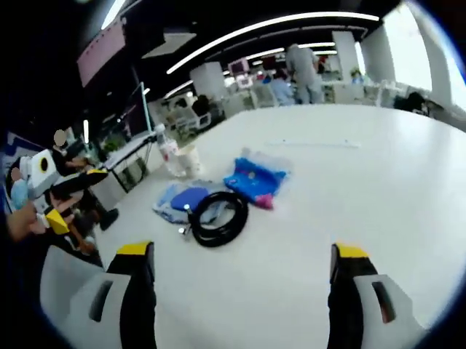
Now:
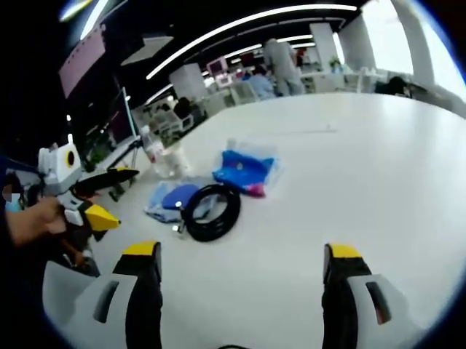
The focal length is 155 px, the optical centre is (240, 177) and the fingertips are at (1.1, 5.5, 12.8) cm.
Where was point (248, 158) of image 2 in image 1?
[261, 169]
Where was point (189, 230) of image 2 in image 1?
[195, 234]
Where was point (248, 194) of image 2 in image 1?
[257, 204]
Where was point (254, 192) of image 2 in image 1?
[262, 203]
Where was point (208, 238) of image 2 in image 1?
[213, 244]
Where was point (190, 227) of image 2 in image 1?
[196, 231]
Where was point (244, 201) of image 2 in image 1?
[252, 210]
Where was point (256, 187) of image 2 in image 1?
[265, 199]
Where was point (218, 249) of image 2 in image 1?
[223, 255]
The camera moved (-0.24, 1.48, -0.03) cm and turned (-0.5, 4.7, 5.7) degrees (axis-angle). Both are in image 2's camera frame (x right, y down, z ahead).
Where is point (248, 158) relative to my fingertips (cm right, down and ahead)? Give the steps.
Same point in image 1: (261, 169)
Lens distortion: small
Corrected for the turn = (261, 169) rotated by (0.5, -4.7, -5.7) degrees = (247, 166)
Shift in y = 166 - 158 = 8 px, too small to triangulate
Estimated depth ≈ 31.2 cm
Right of the camera ≈ 1.7 cm
Down from the camera ≈ -3.7 cm
Offset = (right, down, depth) - fingertips = (1.7, -3.7, 31.2) - (1.1, 5.5, 12.8) = (0.6, -9.2, 18.4) cm
Would the fingertips close on that exact spot? no
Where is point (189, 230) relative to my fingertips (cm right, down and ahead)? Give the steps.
Same point in image 1: (195, 234)
Lens distortion: small
Corrected for the turn = (195, 234) rotated by (0.5, -4.7, -5.7) degrees = (187, 239)
Shift in y = 239 - 230 = 9 px, too small to triangulate
Estimated depth ≈ 23.7 cm
Right of the camera ≈ -8.4 cm
Down from the camera ≈ 8.8 cm
Offset = (right, down, depth) - fingertips = (-8.4, 8.8, 23.7) - (1.1, 5.5, 12.8) = (-9.5, 3.3, 10.9) cm
Would the fingertips close on that exact spot? no
